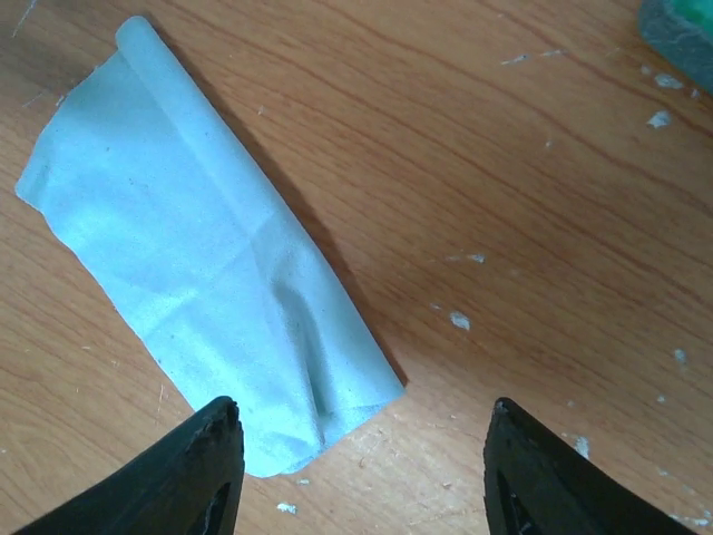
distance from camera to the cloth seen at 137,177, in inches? 5.4 in
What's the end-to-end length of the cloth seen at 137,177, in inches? 5.5 in
